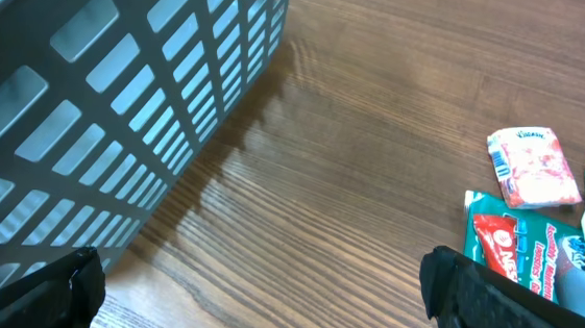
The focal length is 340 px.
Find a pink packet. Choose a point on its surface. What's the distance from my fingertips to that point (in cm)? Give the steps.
Where the fingertips would meet: pixel (264, 265), depth ≈ 9.5 cm
Pink packet: pixel (531, 166), depth ≈ 30.7 cm
Ahead = object depth − fingertip depth = 30.7 − 9.5 = 21.2 cm
Right of the fingertips ≈ 24.3 cm
Down from the fingertips ≈ -1.5 cm
Total distance = √(ahead² + right² + down²) = √(21.2² + 24.3² + (-1.5)²) = 32.3 cm
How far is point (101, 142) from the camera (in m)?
0.16
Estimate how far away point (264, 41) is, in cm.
29.8
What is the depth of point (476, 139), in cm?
34.9
